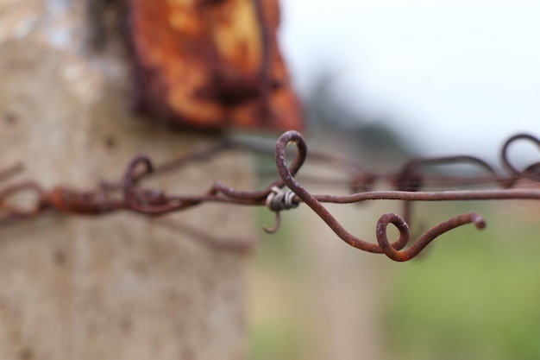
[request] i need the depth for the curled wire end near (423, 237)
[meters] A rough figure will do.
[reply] 0.26 m
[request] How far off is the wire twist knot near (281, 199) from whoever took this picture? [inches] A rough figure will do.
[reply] 12 in
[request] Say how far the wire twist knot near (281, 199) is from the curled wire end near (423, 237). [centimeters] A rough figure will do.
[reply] 5 cm
